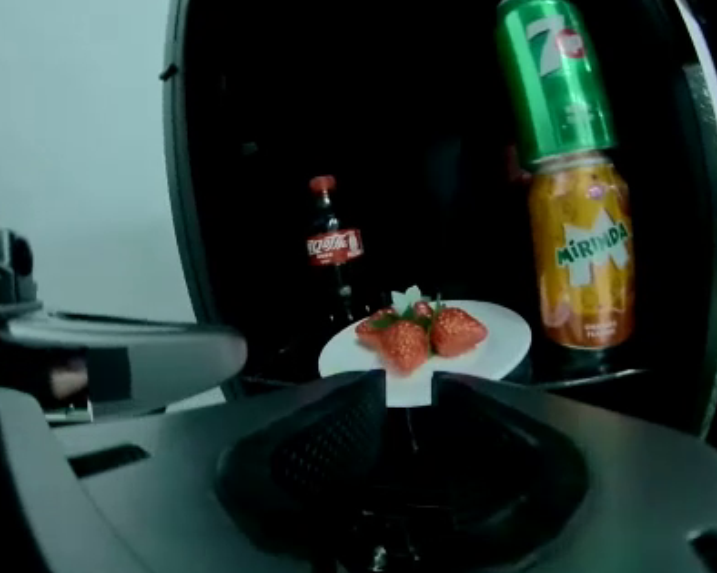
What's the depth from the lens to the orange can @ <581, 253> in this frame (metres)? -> Approximately 0.113 metres.
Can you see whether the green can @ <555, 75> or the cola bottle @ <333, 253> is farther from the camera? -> The cola bottle is further away.
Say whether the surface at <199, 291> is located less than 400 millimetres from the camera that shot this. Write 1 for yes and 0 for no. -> 1
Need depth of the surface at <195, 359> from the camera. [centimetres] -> About 10.5 centimetres from the camera.
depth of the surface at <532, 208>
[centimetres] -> The camera is 13.5 centimetres from the surface at <532, 208>.
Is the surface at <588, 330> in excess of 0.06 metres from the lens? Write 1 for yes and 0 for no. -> 1
